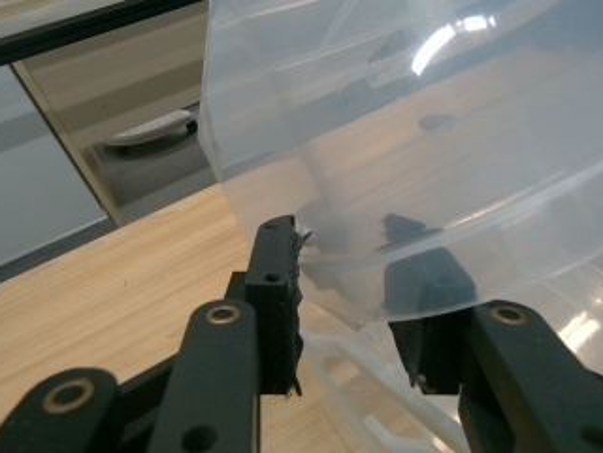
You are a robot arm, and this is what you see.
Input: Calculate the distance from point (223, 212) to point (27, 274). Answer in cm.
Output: 21.7 cm
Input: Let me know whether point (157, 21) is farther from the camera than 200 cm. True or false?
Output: False
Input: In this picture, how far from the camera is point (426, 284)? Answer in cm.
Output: 7.9 cm
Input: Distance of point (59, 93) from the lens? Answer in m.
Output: 1.181 m
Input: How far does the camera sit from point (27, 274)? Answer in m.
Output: 0.431 m
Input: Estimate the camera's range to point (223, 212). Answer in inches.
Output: 17.9 in
